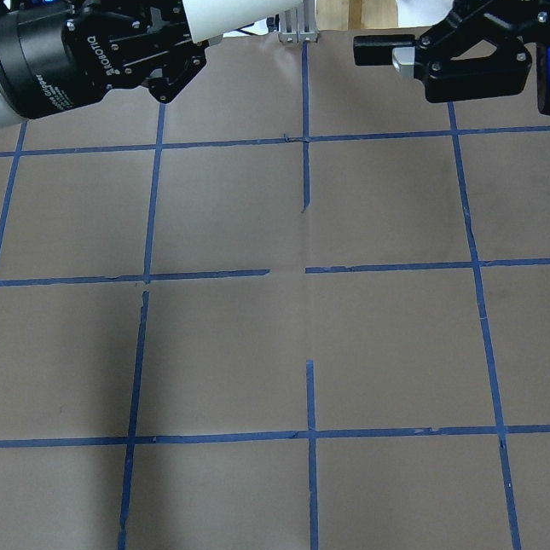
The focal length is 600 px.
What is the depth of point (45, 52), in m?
0.412
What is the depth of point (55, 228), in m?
0.939
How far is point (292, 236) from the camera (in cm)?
90.7
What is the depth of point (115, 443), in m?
0.796
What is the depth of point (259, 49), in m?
1.064
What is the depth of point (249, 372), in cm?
82.5
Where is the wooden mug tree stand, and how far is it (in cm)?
(357, 11), 116.9 cm
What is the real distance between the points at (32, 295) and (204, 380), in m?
0.299
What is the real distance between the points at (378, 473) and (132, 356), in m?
0.372
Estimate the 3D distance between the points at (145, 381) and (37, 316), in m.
0.197
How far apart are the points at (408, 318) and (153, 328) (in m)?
0.366
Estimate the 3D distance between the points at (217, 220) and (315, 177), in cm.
17.0
